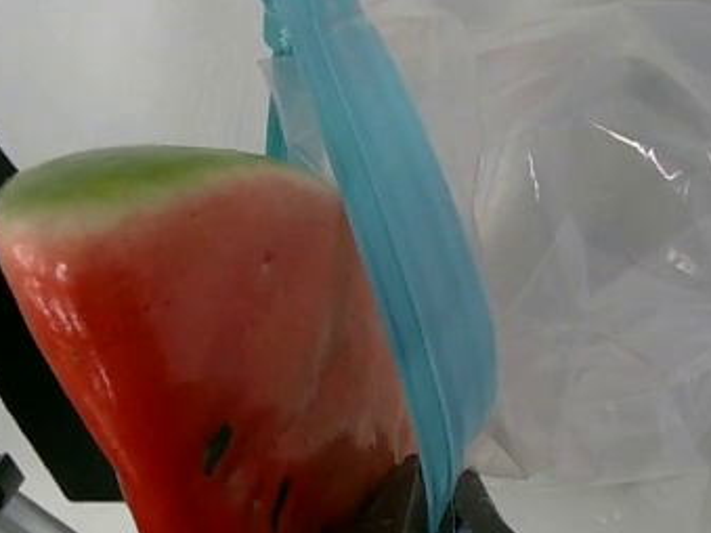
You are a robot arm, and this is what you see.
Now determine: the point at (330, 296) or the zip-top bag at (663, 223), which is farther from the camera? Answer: The zip-top bag at (663, 223) is farther.
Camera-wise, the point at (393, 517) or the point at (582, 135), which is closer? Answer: the point at (393, 517)
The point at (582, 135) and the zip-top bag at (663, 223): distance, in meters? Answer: roughly 0.032 m
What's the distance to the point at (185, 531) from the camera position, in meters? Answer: About 0.093 m.
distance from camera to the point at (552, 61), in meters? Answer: Close to 0.222 m.
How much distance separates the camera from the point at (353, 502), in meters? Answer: Roughly 0.119 m from the viewpoint.
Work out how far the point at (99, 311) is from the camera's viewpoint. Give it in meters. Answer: The depth is 0.085 m.
